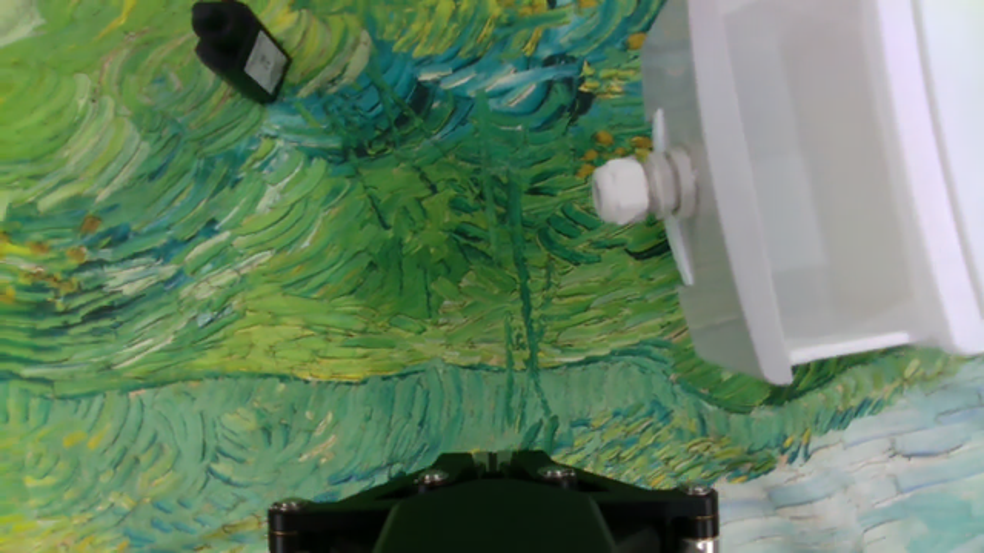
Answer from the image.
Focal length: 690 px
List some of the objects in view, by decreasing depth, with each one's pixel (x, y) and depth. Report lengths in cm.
black bottle: [232, 43]; 36.2 cm
white plastic drawer: [831, 146]; 31.5 cm

